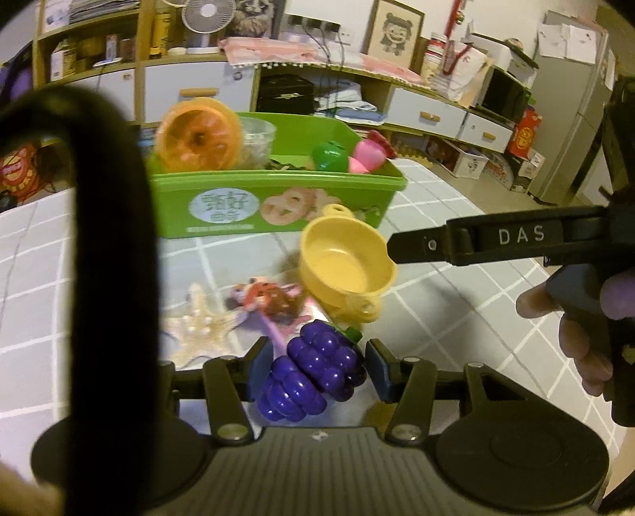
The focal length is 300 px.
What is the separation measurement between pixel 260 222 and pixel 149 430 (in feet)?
0.751

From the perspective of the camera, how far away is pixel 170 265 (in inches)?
8.93

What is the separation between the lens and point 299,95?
2.791 ft

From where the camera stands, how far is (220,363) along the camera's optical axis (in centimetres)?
10.0

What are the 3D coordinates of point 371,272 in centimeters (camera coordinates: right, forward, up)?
(4.5, 25.0, 0.3)

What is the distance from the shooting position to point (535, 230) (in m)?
0.090

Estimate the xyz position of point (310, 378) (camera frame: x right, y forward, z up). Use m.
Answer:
(-0.003, 0.134, -0.049)

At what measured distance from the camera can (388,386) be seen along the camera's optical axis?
0.334 feet

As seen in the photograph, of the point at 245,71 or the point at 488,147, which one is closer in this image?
the point at 245,71

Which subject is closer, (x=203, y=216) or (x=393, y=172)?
(x=203, y=216)

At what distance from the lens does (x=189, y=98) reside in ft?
2.478

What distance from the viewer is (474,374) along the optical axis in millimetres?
89

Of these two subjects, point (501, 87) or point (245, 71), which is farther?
point (501, 87)

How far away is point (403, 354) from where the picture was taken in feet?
0.688

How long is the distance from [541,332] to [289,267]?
0.925ft

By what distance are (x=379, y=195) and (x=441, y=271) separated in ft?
0.334

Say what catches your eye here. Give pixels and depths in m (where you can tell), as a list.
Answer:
- yellow toy pan [345,270]: 0.253 m
- starfish [198,321]: 0.191 m
- black strap [111,246]
- pink card [266,297]: 0.186 m

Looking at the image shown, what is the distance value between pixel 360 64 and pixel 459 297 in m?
1.025
